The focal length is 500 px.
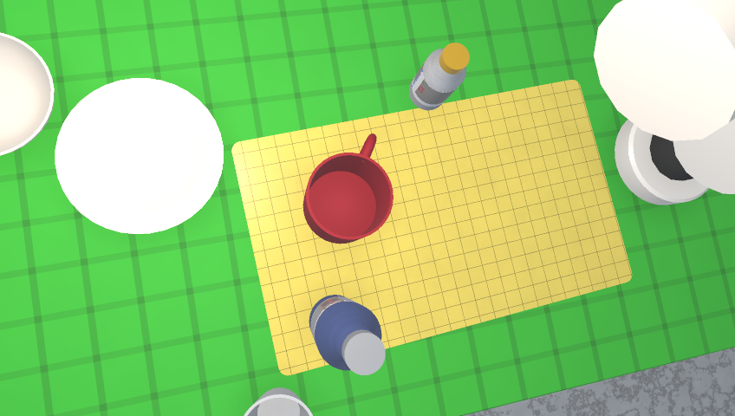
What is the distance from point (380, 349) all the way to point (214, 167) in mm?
313

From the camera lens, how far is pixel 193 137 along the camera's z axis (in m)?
0.578

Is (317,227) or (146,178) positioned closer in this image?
(317,227)

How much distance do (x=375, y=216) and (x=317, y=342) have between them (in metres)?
0.195

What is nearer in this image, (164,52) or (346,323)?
(346,323)

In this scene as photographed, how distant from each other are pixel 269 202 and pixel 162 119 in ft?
0.513

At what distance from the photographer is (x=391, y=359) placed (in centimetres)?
59.2

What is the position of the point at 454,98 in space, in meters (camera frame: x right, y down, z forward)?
(0.113, -0.142, 0.644)

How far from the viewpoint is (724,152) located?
20.59 inches

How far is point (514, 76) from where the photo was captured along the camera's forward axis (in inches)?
26.04

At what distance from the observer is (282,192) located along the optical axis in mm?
594

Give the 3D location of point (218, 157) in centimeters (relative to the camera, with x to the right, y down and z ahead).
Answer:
(-16.9, -5.8, 56.7)

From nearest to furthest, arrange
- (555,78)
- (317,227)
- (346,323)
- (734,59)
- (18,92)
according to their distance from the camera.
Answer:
1. (734,59)
2. (346,323)
3. (317,227)
4. (18,92)
5. (555,78)

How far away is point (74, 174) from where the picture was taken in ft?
1.788

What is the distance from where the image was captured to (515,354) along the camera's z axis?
24.30 inches

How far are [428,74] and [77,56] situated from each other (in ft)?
1.326

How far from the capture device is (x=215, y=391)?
0.557 meters
